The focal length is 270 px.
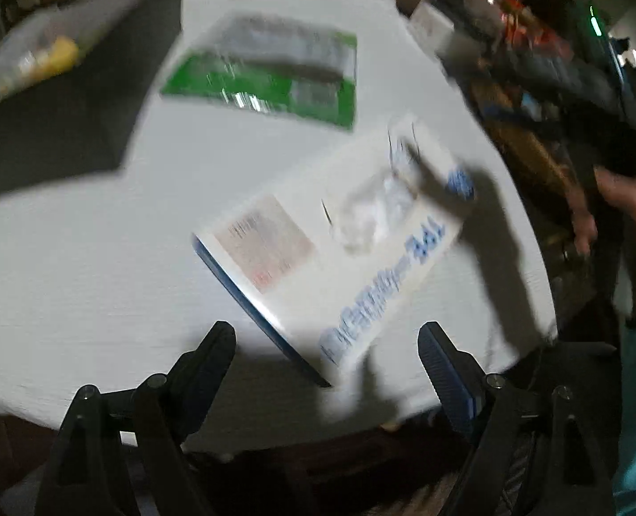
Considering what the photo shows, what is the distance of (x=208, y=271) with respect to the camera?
0.604 feet

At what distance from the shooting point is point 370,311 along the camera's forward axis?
0.598ft

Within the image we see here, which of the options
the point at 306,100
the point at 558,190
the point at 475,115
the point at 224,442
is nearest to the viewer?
the point at 224,442

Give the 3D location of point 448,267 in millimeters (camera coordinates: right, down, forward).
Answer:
(121, 9, 237)

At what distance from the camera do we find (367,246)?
0.20 meters

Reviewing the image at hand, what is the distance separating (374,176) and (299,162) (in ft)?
0.22

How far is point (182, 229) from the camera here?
0.617ft

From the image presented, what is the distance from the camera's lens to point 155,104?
216 mm

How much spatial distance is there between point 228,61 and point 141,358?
31.0cm

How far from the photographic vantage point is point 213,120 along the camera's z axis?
22.6cm

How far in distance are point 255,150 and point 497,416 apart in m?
0.24

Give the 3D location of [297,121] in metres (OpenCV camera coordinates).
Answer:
(-0.021, -0.135, 0.250)

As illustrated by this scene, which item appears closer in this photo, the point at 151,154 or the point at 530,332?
the point at 151,154

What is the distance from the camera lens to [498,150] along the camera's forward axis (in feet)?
1.13

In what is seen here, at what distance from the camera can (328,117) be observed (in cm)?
26.1

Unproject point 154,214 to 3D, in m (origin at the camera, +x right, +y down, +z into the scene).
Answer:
(-0.127, -0.033, 0.186)

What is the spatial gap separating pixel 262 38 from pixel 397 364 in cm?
40.9

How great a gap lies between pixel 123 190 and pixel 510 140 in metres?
0.49

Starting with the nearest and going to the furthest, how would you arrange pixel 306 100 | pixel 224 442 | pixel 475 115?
pixel 224 442 → pixel 306 100 → pixel 475 115

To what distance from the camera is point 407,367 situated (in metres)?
0.20

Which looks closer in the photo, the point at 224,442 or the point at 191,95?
the point at 224,442

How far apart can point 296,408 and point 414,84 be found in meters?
0.43
